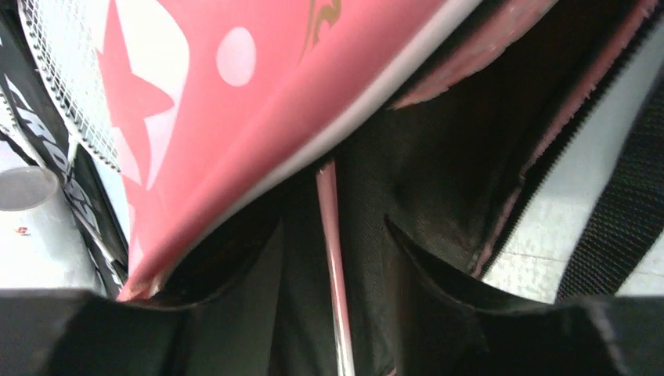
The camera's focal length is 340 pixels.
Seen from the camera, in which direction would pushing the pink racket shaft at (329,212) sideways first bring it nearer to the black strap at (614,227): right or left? Right
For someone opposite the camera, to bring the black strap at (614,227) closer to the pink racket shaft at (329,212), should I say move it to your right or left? Right
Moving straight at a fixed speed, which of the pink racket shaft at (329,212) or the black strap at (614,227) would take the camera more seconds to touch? The pink racket shaft
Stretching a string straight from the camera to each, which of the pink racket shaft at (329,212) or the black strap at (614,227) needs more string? The pink racket shaft
